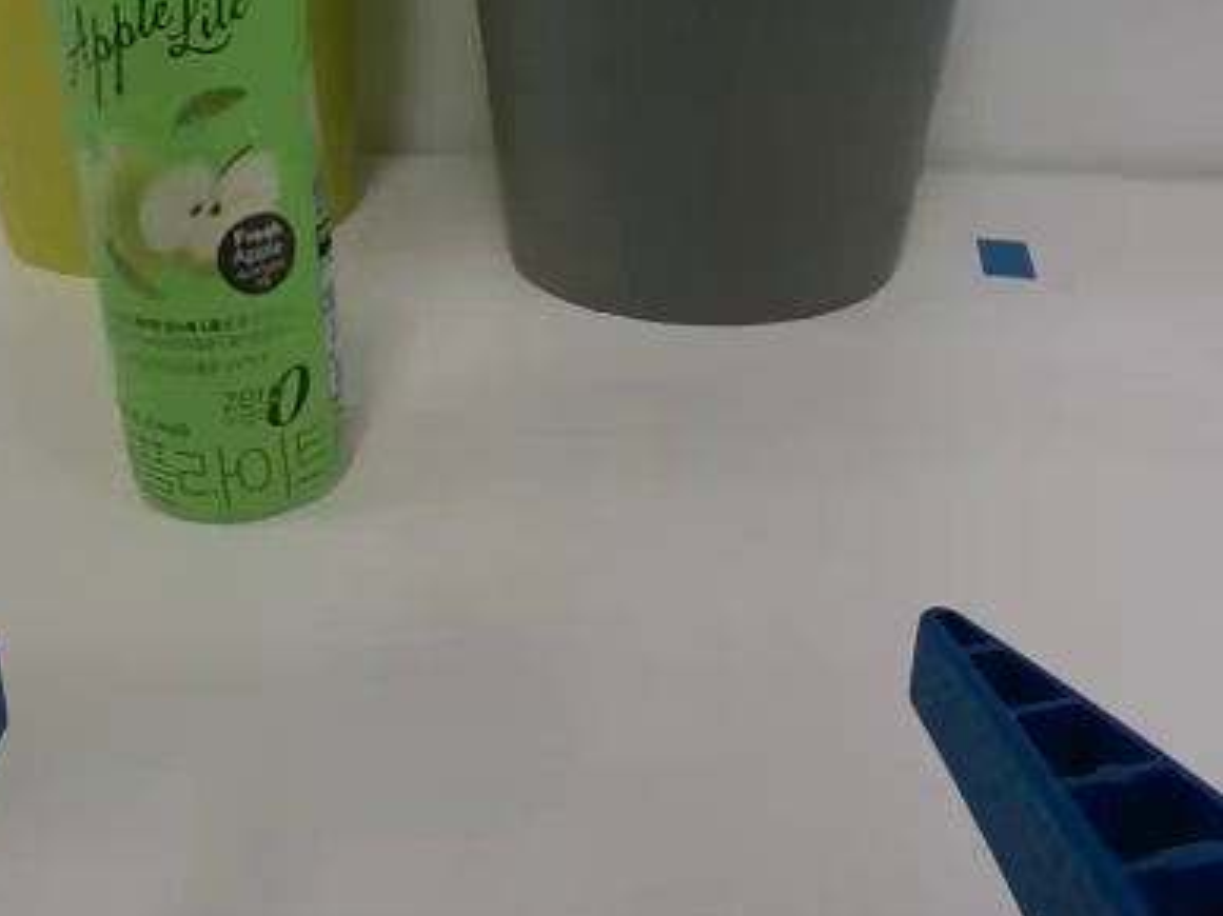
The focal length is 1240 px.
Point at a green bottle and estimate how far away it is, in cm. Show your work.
Pixel: (178, 4)
Edges: (67, 117), (309, 93)
Span in the image = √((309 − 67)² + (117 − 93)²) = 243 px
Real span ≈ 5.9 cm
Distance from the camera = focal length × real span / span in the image = 1240 × 5.9 / 243 = 30.1 cm
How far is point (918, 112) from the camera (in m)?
0.436
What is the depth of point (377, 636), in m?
0.297
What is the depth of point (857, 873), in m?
0.232
